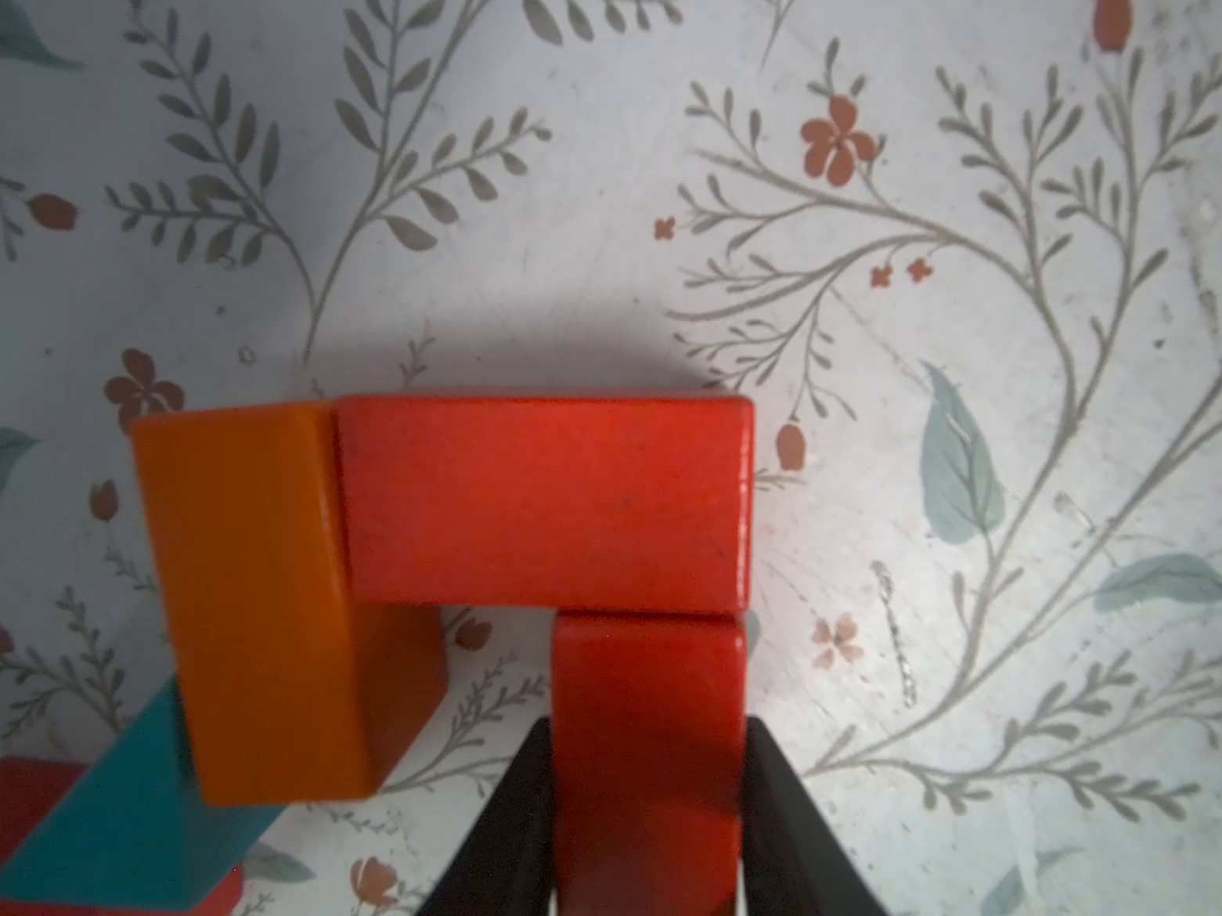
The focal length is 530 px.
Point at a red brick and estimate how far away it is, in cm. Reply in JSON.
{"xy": [545, 496], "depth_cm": 7.4}
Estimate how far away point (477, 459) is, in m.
0.074
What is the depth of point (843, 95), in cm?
9.1
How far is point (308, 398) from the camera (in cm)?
10.4
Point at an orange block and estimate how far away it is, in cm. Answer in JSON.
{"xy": [251, 587], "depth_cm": 7.9}
